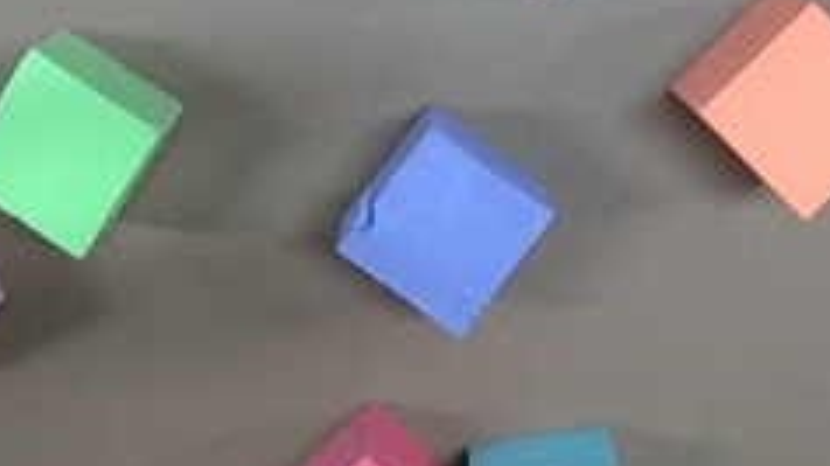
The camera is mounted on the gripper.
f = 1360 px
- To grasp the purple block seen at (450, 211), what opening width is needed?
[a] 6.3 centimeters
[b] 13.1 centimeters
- a
